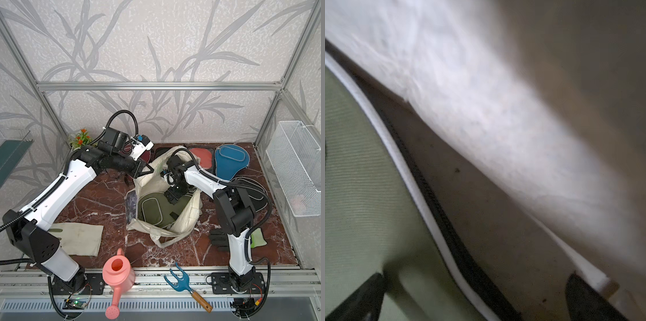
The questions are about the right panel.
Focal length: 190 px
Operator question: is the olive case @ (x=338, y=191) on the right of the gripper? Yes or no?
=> No.
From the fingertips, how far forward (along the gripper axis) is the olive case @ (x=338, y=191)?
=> Around 2.0 cm.
